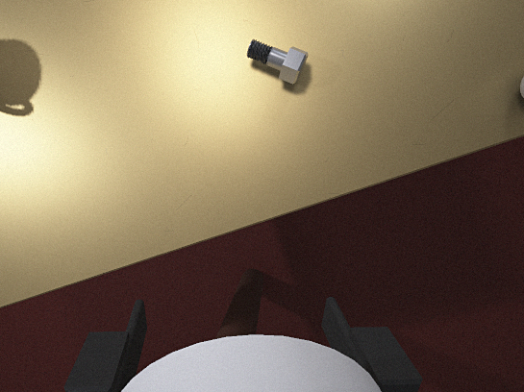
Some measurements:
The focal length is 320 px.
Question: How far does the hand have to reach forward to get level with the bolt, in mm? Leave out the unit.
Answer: 270

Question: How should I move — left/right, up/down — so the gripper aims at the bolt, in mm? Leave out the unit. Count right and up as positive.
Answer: (64, 105)

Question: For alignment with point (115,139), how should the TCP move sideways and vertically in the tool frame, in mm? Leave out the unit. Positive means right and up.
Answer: (-132, 14)

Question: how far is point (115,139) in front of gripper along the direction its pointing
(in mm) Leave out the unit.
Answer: 304

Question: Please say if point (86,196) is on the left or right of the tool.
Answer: left

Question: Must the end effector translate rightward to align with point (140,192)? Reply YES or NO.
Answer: NO.

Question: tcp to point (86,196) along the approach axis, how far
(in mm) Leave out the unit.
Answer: 287

